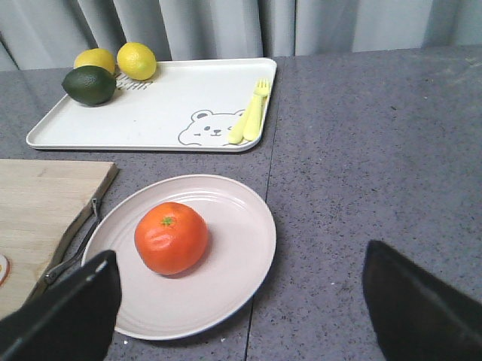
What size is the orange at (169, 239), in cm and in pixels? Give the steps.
Physical size ≈ 6.8 cm
Edge pixels: (145, 263), (196, 213)
Size in pixels = √((196 - 145)² + (263 - 213)²) = 71 px
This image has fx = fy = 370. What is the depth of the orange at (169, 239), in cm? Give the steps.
Distance from the camera = focal length × physical size / size in pixels = 370 × 6.8 / 71 = 35.4 cm
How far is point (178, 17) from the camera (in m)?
0.704
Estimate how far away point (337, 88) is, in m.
0.606
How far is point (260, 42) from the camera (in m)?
0.721
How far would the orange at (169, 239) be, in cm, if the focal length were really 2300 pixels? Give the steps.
Distance from the camera = focal length × physical size / size in pixels = 2300 × 6.8 / 71 = 220.3 cm
